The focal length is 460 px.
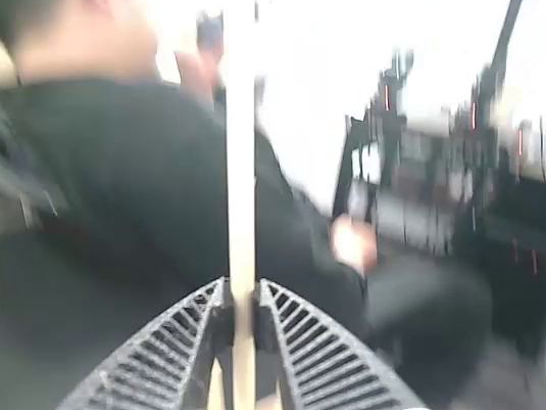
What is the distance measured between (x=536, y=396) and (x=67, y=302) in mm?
1109

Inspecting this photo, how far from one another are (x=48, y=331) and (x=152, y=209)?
13.6 centimetres

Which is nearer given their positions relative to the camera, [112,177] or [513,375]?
[112,177]

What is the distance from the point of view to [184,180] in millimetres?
375

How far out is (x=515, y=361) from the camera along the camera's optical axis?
1177 mm

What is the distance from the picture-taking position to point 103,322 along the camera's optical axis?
401 mm

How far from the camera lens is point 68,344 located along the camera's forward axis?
0.379m

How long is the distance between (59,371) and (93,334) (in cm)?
4.0

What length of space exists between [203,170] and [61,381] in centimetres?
19.4

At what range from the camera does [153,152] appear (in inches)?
14.69

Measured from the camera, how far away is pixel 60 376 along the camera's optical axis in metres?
0.354

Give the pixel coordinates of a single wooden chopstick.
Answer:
(242,125)

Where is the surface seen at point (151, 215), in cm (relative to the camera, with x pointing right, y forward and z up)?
(-10.0, 38.3, -0.8)

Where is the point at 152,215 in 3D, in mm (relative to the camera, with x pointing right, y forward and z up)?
(-100, 383, -8)

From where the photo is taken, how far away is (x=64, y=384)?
34.8cm

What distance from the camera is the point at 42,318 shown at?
40.0 centimetres
